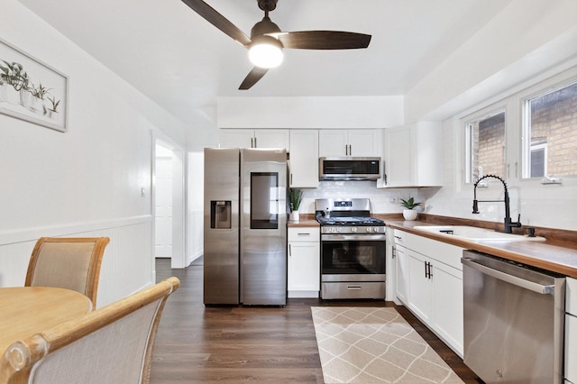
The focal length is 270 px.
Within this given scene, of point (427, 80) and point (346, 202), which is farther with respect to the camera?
point (346, 202)

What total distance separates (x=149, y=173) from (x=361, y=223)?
277 cm

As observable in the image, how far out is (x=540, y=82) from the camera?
1.97m

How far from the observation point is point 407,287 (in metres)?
2.70

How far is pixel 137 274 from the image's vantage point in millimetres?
3227

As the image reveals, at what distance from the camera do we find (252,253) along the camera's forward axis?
3.03 metres

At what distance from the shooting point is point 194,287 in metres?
3.63

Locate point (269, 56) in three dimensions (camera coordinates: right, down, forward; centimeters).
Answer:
(-12, -87, 173)

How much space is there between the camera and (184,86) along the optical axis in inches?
124

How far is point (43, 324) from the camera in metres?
0.84

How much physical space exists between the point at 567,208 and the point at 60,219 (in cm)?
364

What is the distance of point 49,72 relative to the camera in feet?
6.64

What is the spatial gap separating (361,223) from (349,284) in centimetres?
72

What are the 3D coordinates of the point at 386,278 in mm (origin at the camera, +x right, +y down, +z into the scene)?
(1125, 990, 3105)

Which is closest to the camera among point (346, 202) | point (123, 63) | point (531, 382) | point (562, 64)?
point (531, 382)

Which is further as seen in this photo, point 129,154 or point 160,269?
point 160,269

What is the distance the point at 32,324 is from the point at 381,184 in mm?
3441

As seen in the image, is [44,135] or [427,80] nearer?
[44,135]

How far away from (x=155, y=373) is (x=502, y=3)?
340cm

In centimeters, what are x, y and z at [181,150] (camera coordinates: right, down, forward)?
(-180, -69, 455)

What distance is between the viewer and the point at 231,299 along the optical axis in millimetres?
2992

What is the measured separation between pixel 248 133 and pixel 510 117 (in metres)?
2.72

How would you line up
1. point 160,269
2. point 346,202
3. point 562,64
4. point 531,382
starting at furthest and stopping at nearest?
point 160,269
point 346,202
point 562,64
point 531,382
